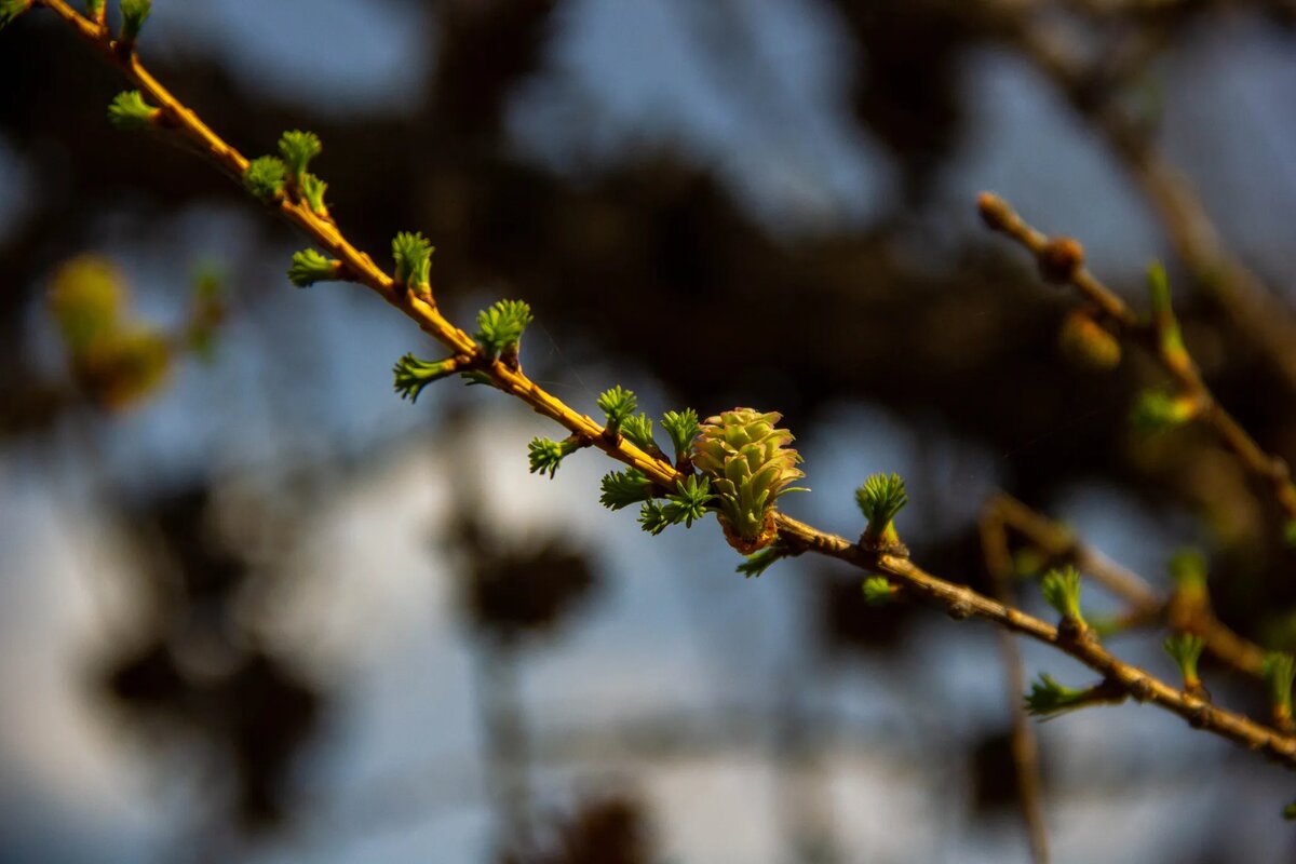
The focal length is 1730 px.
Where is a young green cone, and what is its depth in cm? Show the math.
Pixel: (746, 472)
Edge pixels: (740, 408), (754, 551)
Size in pixels = √((754 − 740)² + (551 − 408)²) = 144 px
True size ≈ 1.7 cm
Distance from the camera = focal length × true size / size in pixels = 1730 × 1.7 / 144 = 20.4 cm
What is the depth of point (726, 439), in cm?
20.6
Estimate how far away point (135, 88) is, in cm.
21.1
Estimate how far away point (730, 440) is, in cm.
20.6
